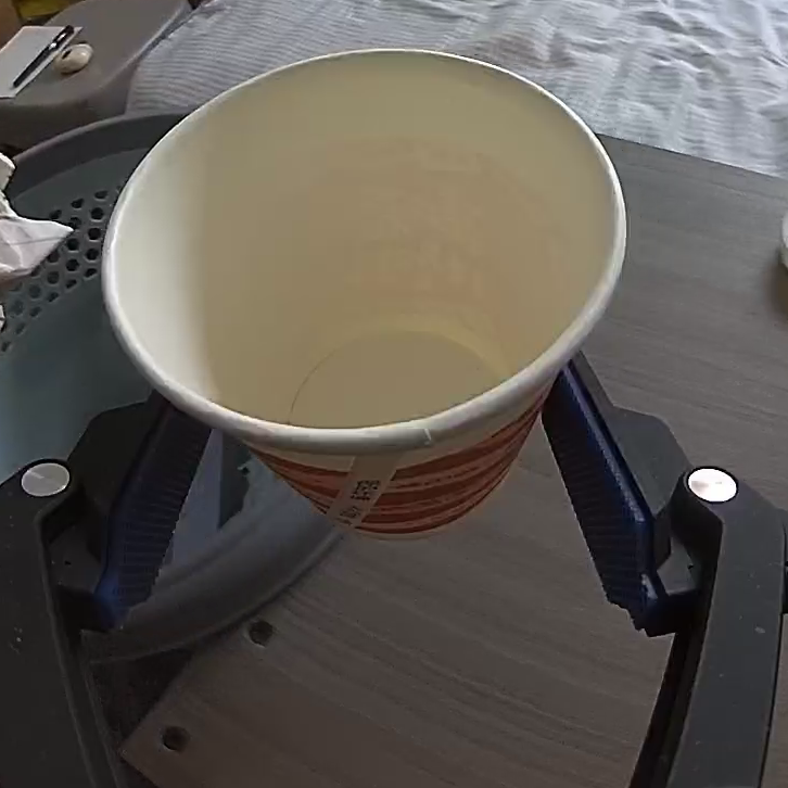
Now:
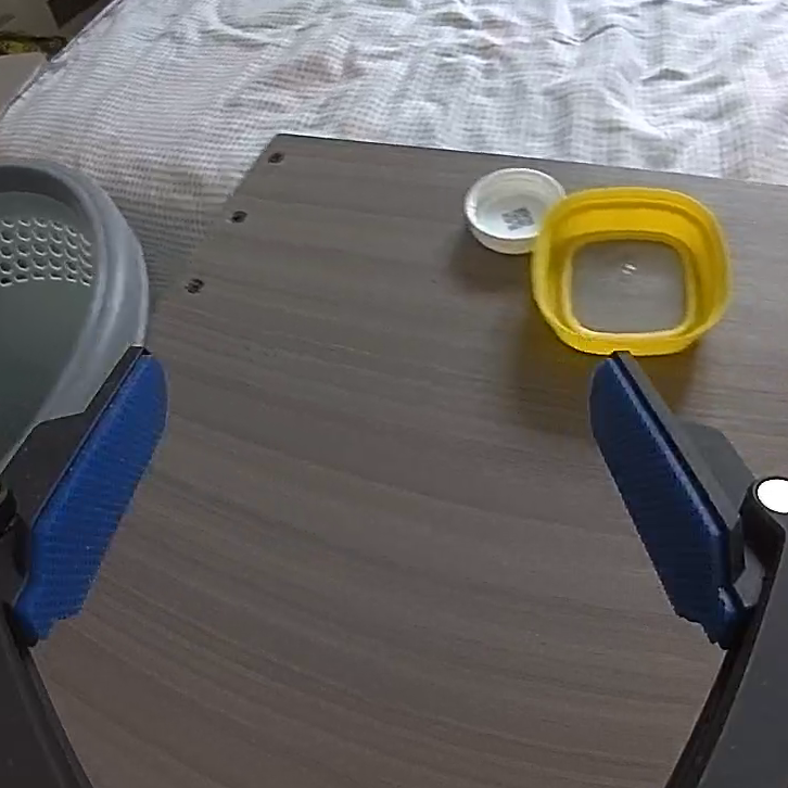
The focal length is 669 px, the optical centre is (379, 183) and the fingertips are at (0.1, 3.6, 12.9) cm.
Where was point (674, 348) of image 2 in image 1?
out of view
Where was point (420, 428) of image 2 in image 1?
[750, 473]
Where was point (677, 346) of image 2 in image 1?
out of view
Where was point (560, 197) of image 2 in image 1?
out of view
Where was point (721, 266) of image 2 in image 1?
out of view
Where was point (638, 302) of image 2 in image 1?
out of view
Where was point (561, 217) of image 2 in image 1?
out of view
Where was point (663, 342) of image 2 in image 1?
out of view
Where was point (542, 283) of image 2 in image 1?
out of view
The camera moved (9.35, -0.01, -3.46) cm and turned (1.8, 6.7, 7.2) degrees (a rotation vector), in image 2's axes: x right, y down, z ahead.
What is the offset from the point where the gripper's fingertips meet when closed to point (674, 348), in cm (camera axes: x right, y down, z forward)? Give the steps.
In image 1: out of view, so can't triangulate
Estimated depth ≈ 20.7 cm
Right of the camera ≈ 10.0 cm
Down from the camera ≈ 5.6 cm
From the fingertips = (right, down, depth) - fingertips = (10.0, 5.6, 20.7) - (0.1, 3.6, 12.9) = (9.9, 2.0, 7.8) cm
Between the fingers? no
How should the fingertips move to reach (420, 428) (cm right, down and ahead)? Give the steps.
In image 1: (750, 473)
Lens distortion: too large to triangulate
Estimated depth ≈ 21.5 cm
Right of the camera ≈ 1.4 cm
Down from the camera ≈ 8.3 cm
From the fingertips = (right, down, depth) - fingertips = (1.4, 8.3, 21.5) - (0.1, 3.6, 12.9) = (1.3, 4.7, 8.6) cm
Between the fingers? no
